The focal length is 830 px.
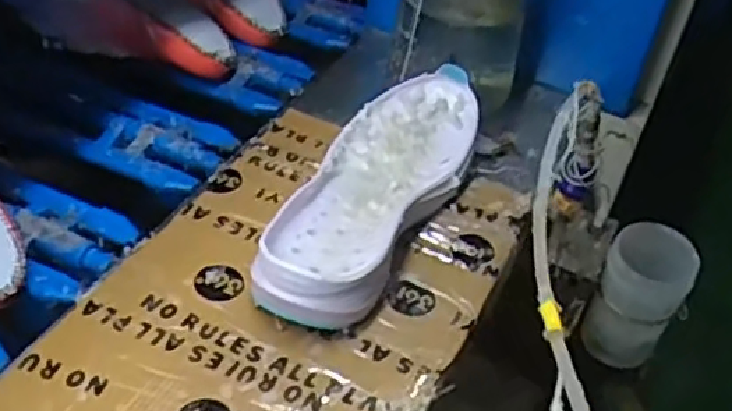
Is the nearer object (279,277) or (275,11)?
(279,277)

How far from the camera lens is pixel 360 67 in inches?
32.17

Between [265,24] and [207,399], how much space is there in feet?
1.663

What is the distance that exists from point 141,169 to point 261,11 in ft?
0.896

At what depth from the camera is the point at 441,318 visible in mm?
573

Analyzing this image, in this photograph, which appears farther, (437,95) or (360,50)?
(360,50)

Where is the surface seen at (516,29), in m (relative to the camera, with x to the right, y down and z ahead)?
(0.136, -0.159, 0.747)

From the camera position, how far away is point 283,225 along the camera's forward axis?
587mm

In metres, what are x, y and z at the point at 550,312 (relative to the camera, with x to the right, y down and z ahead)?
(0.089, 0.052, 0.400)

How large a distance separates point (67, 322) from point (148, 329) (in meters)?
0.051

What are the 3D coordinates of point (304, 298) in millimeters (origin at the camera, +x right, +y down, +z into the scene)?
(-39, 60, 530)

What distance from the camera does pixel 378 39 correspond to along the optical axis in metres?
0.831

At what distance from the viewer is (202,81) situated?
81.4cm

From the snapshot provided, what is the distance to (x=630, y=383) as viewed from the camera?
2.914 ft

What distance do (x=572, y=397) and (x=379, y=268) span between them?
0.757 feet

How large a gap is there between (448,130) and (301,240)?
7.04 inches

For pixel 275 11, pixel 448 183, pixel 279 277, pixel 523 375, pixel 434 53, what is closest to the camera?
pixel 279 277

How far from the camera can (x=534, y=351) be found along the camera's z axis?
3.643 feet

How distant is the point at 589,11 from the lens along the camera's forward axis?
2.466 feet

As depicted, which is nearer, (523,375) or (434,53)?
(434,53)

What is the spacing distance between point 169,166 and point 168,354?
0.239 metres

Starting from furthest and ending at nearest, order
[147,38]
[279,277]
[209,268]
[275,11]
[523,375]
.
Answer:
1. [523,375]
2. [275,11]
3. [147,38]
4. [209,268]
5. [279,277]

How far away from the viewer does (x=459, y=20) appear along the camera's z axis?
690mm
